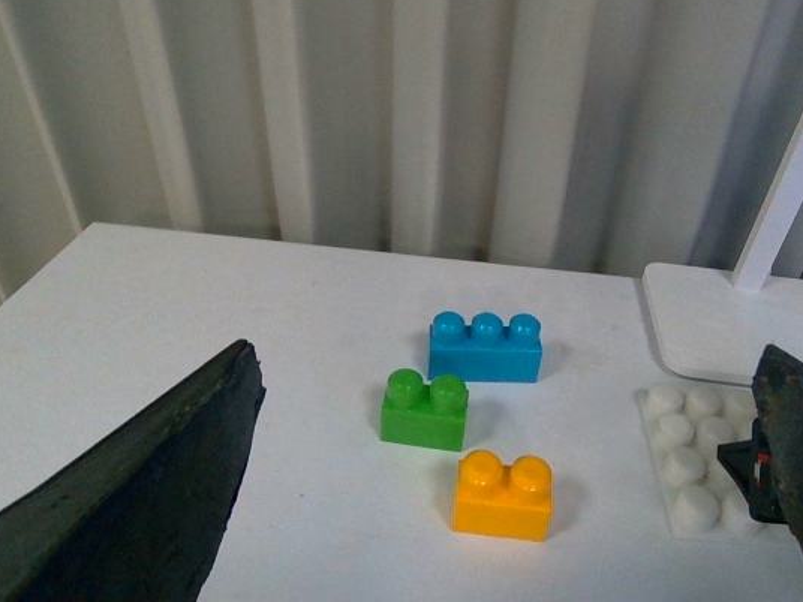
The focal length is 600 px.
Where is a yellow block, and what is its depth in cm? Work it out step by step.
Location: (501, 500)
Opposite edges: (455, 488), (552, 500)
Apparent size = sqrt((552 - 455)^2 + (500 - 488)^2) = 98 px
True size ≈ 6.2 cm
Depth = focal length * true size / apparent size = 600 * 6.2 / 98 = 38.0 cm
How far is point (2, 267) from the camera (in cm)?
85.7
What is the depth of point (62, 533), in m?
0.059
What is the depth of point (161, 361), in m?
0.523
